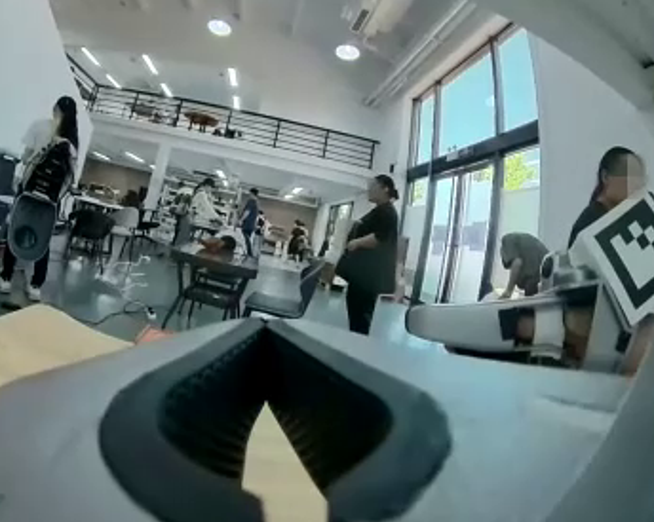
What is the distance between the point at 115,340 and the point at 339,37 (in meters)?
7.486

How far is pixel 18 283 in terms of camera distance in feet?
4.924

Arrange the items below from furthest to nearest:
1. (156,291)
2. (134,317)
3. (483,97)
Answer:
1. (483,97)
2. (156,291)
3. (134,317)

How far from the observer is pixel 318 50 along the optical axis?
6056 mm

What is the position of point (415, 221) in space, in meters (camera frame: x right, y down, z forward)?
(1.722, -0.722, 5.635)

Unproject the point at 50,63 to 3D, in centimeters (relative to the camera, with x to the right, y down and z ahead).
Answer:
(-358.3, -240.3, 202.2)

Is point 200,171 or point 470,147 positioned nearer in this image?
point 470,147

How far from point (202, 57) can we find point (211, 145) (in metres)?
2.538

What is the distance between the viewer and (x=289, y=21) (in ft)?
17.382

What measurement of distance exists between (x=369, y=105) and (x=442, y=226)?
3899 millimetres

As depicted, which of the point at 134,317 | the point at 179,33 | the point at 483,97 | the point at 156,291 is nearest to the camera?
the point at 134,317

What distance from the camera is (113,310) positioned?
1912mm

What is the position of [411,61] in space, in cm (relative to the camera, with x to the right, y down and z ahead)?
(182.6, -367.5, 469.1)

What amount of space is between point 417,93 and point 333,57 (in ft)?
8.157

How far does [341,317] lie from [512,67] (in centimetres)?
422.4

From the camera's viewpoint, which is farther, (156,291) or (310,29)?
(310,29)

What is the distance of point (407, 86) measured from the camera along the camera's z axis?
5.491 m

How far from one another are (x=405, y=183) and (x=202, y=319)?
4.986m

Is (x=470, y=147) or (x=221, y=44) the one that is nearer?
(x=470, y=147)

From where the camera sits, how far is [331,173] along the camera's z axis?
6618 millimetres

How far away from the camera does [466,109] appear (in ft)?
14.107

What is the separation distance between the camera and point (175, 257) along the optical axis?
69.80 inches

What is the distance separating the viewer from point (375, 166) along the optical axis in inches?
272.87
